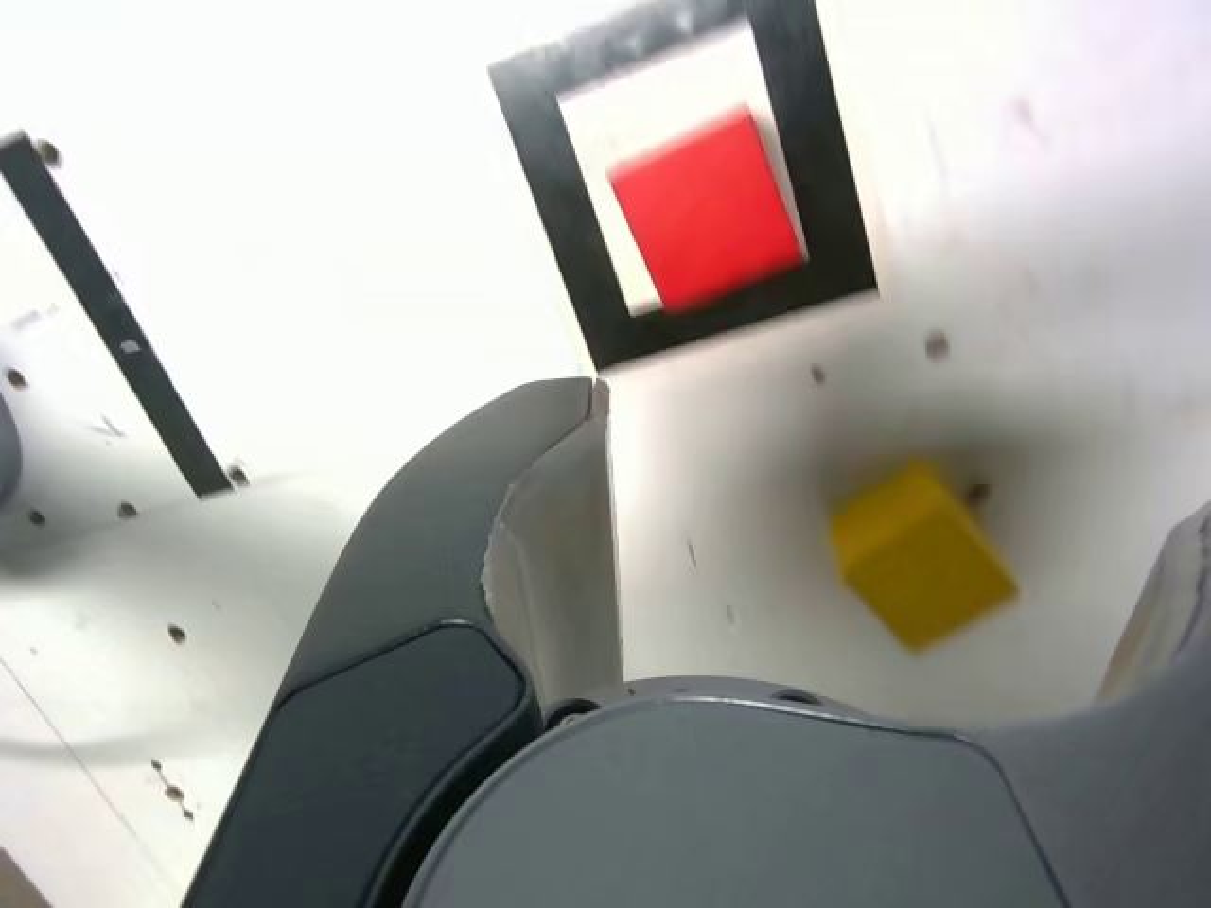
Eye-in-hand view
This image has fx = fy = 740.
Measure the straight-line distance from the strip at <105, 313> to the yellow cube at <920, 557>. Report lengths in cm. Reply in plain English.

The distance separating the strip at <105, 313> and the yellow cube at <920, 557> is roughly 31.5 cm.

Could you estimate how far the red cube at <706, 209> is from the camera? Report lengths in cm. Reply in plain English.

From the viewpoint of this photo, the red cube at <706, 209> is 19.9 cm away.

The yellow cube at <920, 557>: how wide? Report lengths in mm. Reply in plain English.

Width-wise, the yellow cube at <920, 557> comes in at 43 mm.

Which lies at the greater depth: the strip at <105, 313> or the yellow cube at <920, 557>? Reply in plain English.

Measured from the camera, the farther of the strip at <105, 313> and the yellow cube at <920, 557> is the strip.

